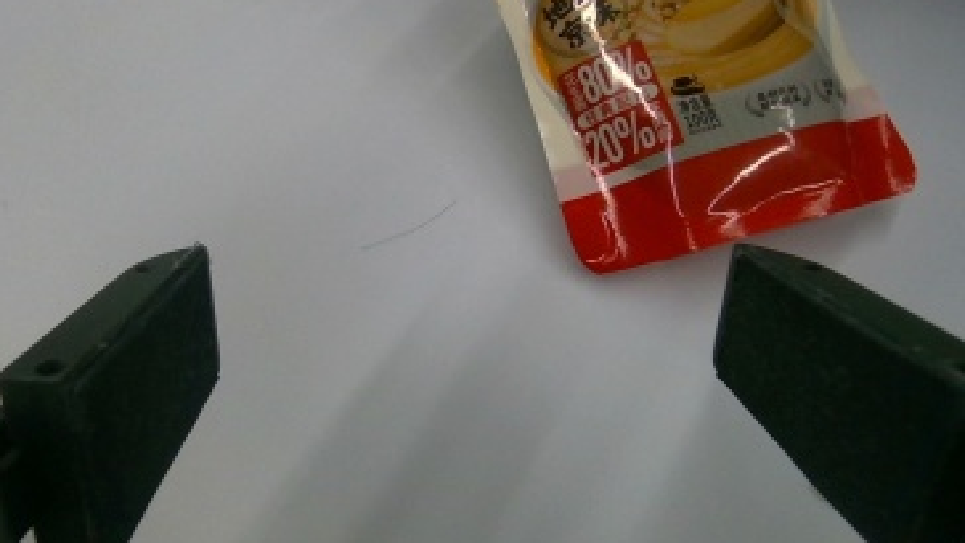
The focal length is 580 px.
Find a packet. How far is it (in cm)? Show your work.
Pixel: (719, 136)
Edge pixels: (533, 107), (831, 9)
Apparent span = √((831 - 533)² + (107 - 9)²) = 314 px
Real span ≈ 7.8 cm
Distance = focal length · real span / apparent span = 580 · 7.8 / 314 = 14.4 cm
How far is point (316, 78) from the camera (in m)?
0.202
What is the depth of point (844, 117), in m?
0.142
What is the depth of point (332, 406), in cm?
14.1
